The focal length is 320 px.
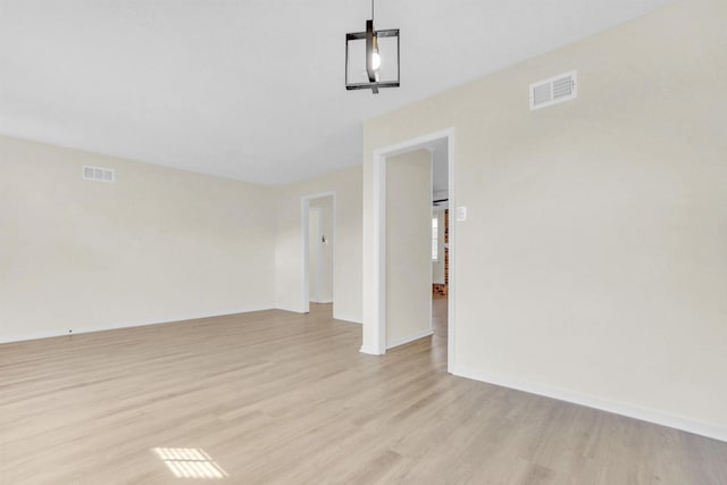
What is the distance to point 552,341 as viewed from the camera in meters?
2.47

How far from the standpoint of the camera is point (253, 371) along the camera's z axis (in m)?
3.11

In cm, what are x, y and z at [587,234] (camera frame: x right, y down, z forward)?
(163, -6, 234)

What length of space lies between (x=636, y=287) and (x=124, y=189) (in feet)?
21.3

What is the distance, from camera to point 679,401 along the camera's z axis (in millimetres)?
2006

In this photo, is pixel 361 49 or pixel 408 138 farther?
pixel 408 138

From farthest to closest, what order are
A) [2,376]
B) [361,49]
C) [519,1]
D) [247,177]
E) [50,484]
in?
[247,177], [2,376], [361,49], [519,1], [50,484]

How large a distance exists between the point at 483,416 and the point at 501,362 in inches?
25.0

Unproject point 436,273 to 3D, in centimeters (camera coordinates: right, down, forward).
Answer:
(225, 94, 993)

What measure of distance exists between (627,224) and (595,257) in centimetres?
29

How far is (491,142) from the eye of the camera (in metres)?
2.84

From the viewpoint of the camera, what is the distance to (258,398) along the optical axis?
99.5 inches

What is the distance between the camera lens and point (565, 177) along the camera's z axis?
8.06 feet

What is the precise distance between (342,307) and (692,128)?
4.83m

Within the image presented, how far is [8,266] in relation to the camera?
4188mm

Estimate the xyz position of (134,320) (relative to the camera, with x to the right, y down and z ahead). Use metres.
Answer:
(-3.68, 1.26, 5.20)

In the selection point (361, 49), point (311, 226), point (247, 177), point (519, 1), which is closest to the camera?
point (519, 1)

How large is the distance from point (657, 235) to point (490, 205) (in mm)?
1124

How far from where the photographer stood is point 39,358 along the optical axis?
3535mm

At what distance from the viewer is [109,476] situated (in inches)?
63.6

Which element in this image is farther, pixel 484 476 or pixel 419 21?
pixel 419 21

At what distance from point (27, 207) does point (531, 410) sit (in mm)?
6305

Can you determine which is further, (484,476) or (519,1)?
(519,1)
